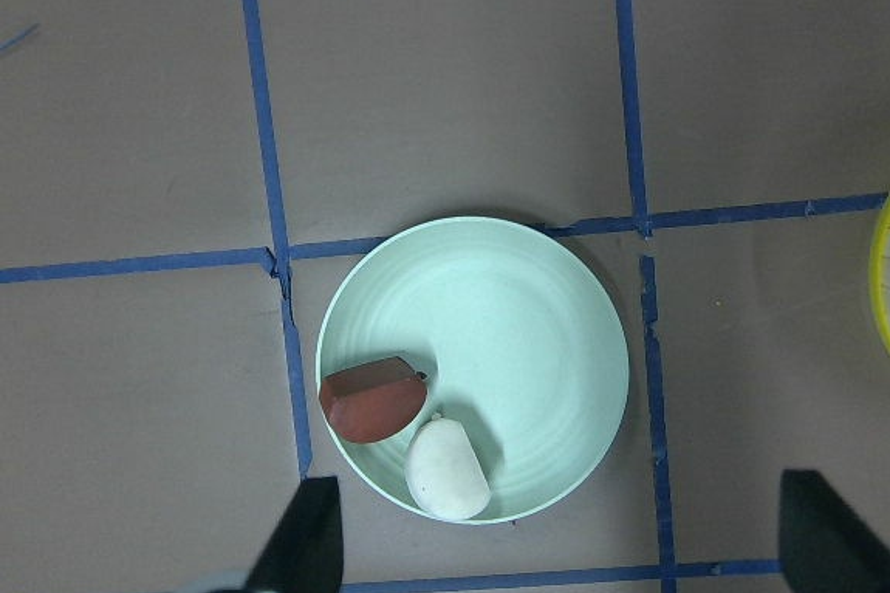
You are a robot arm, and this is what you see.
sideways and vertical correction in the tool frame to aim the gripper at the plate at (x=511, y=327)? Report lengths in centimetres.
left 0.7, down 3.9

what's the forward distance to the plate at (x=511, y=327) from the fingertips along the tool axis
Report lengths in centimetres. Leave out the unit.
31.5

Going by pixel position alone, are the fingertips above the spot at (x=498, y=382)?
no

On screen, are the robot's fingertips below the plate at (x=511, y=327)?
yes

